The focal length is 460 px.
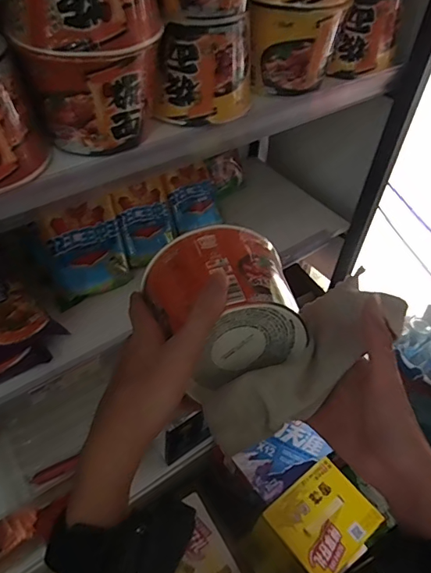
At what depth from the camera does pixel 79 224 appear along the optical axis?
26.64 inches

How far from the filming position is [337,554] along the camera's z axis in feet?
2.975

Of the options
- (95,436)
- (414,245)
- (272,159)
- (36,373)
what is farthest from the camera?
(414,245)

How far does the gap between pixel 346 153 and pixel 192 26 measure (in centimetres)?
45.7

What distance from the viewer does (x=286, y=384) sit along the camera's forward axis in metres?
0.367

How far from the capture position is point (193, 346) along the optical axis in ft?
1.077

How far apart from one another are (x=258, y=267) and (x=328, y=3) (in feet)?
1.145

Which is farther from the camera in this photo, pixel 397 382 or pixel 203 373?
pixel 203 373

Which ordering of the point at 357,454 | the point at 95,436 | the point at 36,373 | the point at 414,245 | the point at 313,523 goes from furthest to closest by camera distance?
the point at 414,245
the point at 313,523
the point at 36,373
the point at 357,454
the point at 95,436

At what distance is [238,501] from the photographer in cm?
117.3

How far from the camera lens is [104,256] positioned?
70.9 cm

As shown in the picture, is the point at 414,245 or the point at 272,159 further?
the point at 414,245

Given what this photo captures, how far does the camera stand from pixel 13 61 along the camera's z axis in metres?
0.419

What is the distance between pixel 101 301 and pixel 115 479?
1.512 feet

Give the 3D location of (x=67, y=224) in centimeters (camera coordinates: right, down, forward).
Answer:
(-21.6, -9.1, 66.8)

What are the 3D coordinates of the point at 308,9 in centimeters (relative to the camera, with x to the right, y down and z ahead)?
(10.7, -31.7, 52.5)

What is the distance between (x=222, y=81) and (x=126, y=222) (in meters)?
0.303

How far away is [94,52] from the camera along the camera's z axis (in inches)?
15.81

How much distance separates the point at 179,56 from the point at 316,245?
0.472 m

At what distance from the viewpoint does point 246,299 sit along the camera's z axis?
1.167ft

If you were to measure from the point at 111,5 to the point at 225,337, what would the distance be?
293 mm

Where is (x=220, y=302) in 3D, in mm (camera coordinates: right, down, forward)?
(4, 12, 349)

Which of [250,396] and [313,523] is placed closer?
[250,396]
